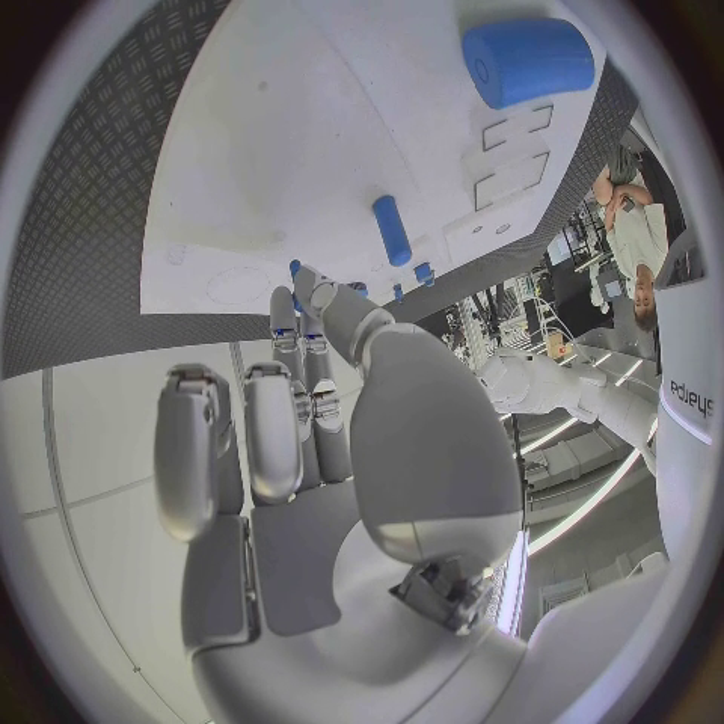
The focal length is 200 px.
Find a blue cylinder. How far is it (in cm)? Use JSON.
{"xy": [398, 249], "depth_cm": 12.1}
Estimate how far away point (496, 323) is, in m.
0.712
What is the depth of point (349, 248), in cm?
18.2
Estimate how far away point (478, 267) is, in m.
0.357
